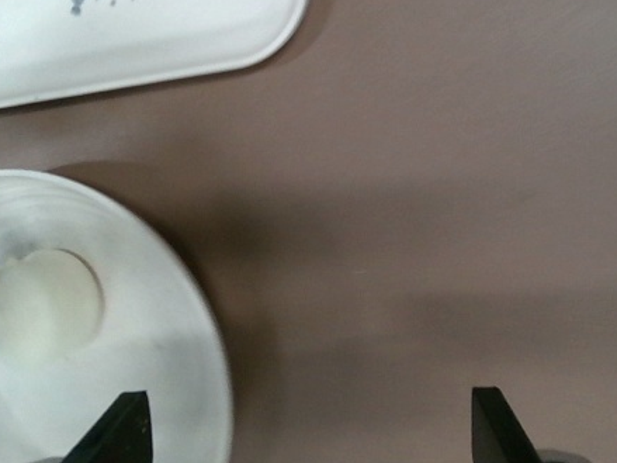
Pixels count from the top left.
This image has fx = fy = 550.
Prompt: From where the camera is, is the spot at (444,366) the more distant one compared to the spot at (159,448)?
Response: No

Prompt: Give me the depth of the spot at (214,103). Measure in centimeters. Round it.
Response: Around 23 centimetres

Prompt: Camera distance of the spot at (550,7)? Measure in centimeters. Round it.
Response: Around 19 centimetres

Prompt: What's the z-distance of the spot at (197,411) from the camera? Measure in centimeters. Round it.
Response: Around 26 centimetres

